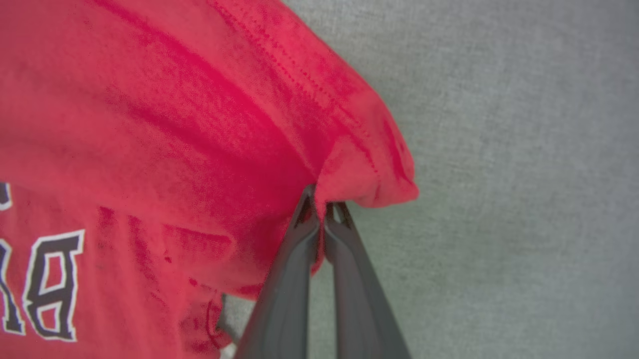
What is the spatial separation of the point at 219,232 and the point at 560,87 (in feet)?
0.551

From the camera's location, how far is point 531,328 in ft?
0.423

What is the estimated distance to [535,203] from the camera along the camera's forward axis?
0.379ft

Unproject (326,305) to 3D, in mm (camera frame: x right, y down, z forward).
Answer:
(4, 63, 118)

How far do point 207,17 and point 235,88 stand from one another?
2.9cm

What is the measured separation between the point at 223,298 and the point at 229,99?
9.5cm

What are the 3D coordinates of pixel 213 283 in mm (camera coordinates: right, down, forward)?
(-48, 48, 109)

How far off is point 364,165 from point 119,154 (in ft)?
0.335

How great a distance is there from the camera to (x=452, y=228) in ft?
0.377

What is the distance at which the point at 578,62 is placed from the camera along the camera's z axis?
10.7 cm

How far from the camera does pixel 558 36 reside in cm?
10.5

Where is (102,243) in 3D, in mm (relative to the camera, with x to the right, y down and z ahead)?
(-99, 30, 107)

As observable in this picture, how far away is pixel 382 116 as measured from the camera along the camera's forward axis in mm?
99

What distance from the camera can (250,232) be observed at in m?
0.105

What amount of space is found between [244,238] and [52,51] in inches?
4.37

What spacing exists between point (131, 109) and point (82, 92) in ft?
0.070

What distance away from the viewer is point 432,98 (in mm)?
105

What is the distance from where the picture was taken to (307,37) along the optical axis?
3.77 inches
